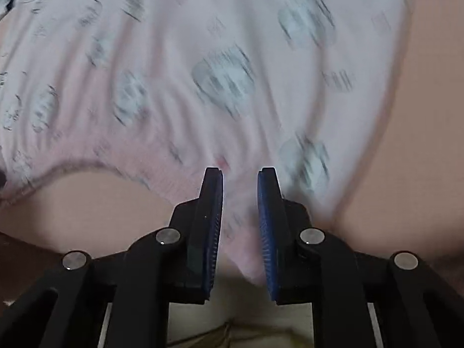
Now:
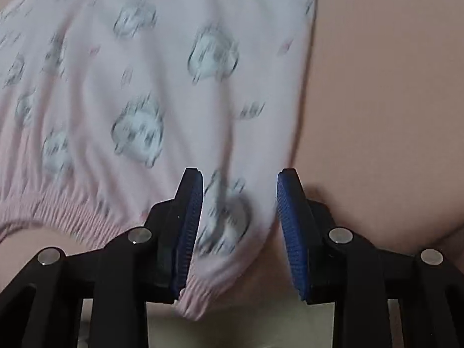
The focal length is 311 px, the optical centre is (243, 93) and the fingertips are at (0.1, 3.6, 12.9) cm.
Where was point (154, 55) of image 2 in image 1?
[244, 10]
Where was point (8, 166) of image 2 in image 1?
[73, 105]
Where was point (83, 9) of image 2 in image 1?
out of view
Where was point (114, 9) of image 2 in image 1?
out of view
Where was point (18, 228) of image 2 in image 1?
[76, 169]
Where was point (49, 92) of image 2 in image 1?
[126, 36]
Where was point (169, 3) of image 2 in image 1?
out of view
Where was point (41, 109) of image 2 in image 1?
[116, 52]
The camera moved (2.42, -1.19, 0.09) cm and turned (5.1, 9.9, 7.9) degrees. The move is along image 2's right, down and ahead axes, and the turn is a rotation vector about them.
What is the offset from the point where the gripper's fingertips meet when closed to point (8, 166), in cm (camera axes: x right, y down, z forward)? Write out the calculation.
Match in image 1: (73, 105)
Lens distortion: too large to triangulate
Depth by eye ≈ 20.3 cm
Right of the camera ≈ -19.9 cm
Down from the camera ≈ 6.2 cm
Offset = (right, down, depth) − fingertips = (-19.9, 6.2, 20.3) − (0.1, 3.6, 12.9) = (-20.0, 2.6, 7.4) cm
Is that point where the fingertips would close? no
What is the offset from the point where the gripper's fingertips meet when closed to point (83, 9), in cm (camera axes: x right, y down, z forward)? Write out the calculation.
Match in image 1: out of view, so can't triangulate
Depth by eye ≈ 28.3 cm
Right of the camera ≈ -16.6 cm
Down from the camera ≈ -8.7 cm
Offset = (right, down, depth) − fingertips = (-16.6, -8.7, 28.3) − (0.1, 3.6, 12.9) = (-16.7, -12.3, 15.4) cm
Is that point where the fingertips would close? no
